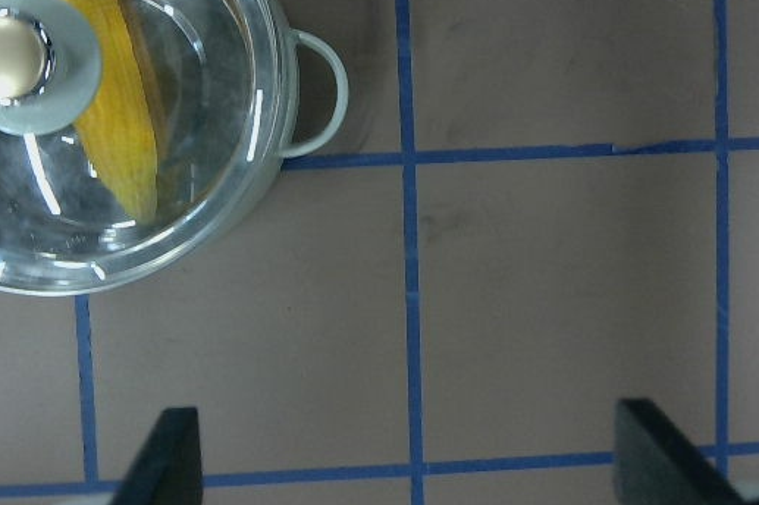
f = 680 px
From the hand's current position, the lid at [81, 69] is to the left.
